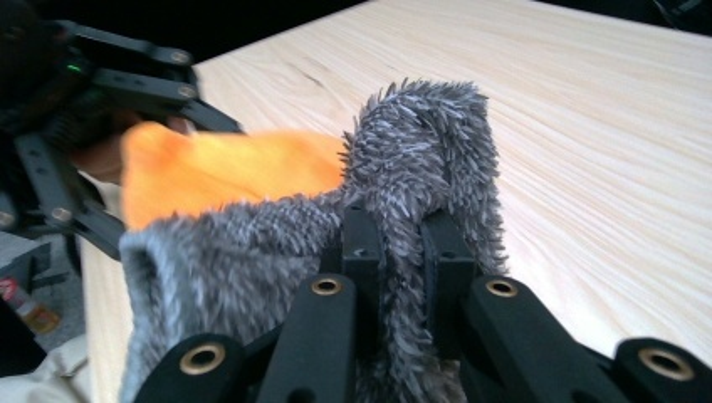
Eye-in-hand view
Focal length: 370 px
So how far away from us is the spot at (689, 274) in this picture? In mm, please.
198
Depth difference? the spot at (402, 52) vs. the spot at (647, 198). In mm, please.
211
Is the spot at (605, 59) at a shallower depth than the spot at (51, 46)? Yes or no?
No
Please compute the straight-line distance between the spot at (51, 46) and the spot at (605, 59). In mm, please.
449
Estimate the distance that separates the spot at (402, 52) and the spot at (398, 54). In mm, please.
5
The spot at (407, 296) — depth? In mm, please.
81
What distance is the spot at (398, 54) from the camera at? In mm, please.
446
